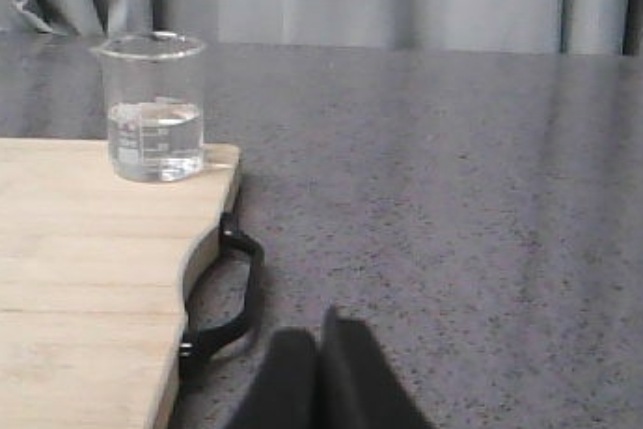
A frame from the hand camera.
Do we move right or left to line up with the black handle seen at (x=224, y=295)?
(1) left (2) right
(1) left
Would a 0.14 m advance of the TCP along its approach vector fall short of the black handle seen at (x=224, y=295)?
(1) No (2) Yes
(2) Yes
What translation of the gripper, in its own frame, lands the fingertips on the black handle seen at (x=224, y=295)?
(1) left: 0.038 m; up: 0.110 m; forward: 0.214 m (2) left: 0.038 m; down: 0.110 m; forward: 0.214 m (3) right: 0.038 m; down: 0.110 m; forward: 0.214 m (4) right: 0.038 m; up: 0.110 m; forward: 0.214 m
(2) left: 0.038 m; down: 0.110 m; forward: 0.214 m
